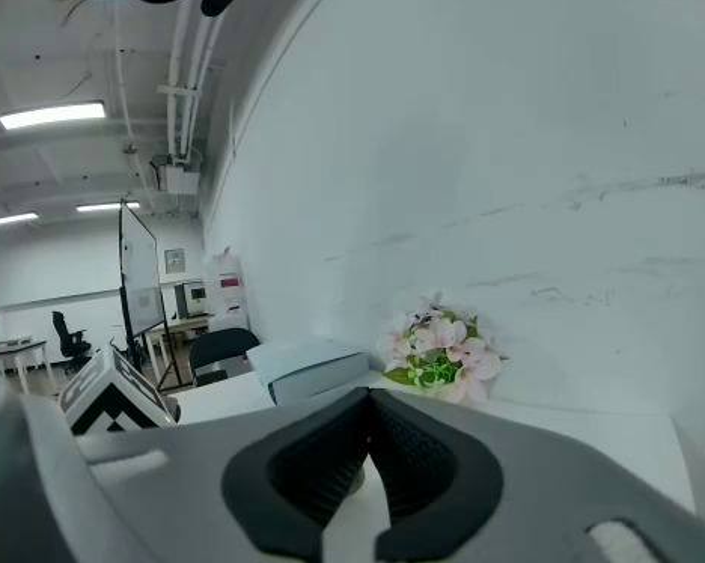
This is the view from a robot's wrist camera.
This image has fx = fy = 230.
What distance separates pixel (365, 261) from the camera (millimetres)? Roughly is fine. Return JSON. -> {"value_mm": 540}
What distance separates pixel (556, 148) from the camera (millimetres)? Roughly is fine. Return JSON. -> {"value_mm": 210}
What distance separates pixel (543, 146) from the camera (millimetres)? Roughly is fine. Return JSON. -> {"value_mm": 224}
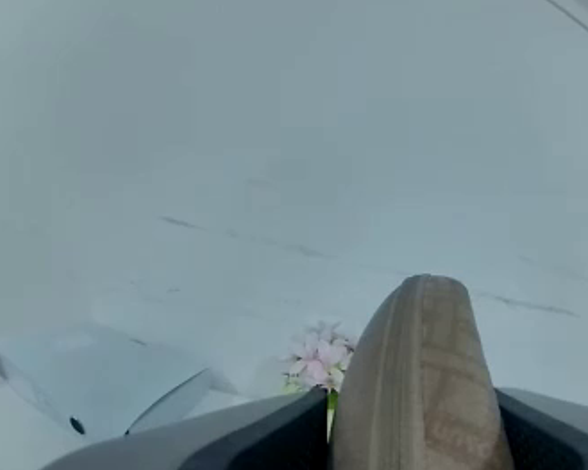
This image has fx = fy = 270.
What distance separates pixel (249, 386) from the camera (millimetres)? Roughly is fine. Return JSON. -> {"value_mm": 510}
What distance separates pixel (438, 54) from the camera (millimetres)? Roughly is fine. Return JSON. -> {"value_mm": 525}
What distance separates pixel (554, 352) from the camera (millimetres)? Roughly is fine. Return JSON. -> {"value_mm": 424}
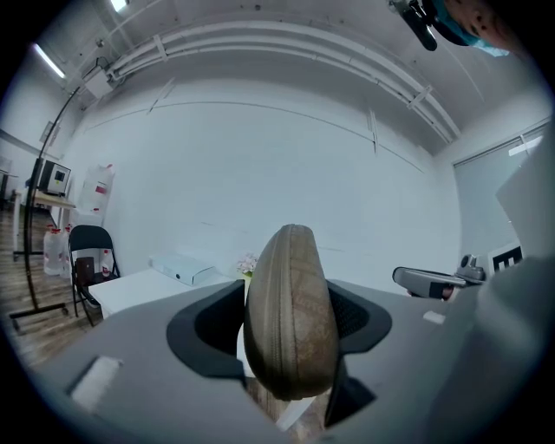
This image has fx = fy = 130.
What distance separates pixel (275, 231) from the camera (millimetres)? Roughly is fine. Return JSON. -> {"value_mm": 831}
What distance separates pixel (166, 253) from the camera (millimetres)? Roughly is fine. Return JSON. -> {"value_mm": 735}
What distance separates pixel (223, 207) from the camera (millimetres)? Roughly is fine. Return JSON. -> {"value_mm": 810}
